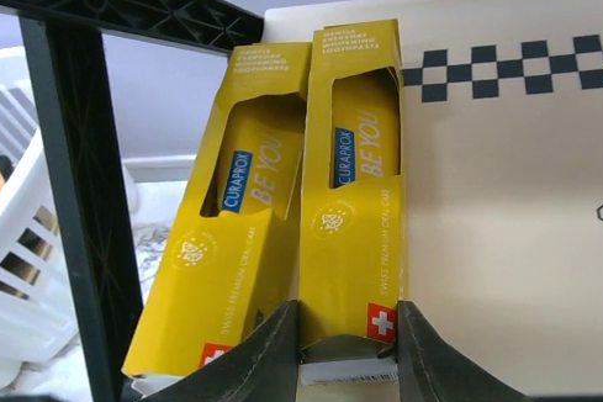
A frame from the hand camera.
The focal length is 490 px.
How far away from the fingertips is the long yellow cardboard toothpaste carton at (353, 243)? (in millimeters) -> 23
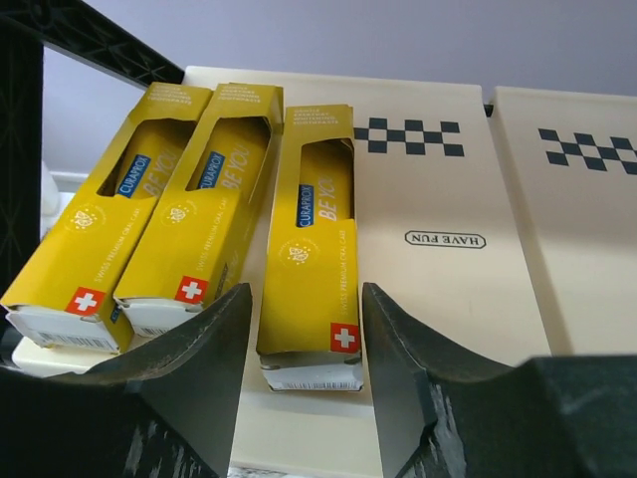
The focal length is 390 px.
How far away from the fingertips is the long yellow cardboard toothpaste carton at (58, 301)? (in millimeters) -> 88
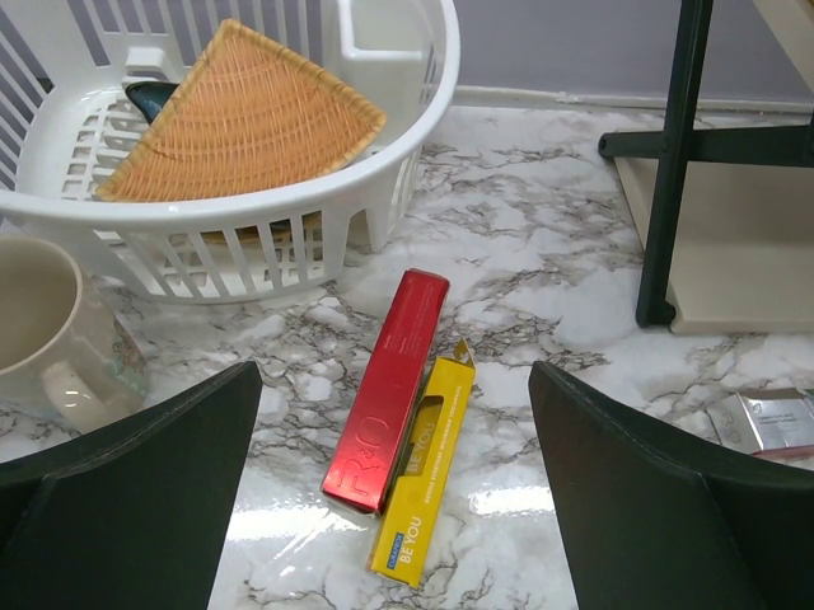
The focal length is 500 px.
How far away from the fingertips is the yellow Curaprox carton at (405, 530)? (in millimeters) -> 220
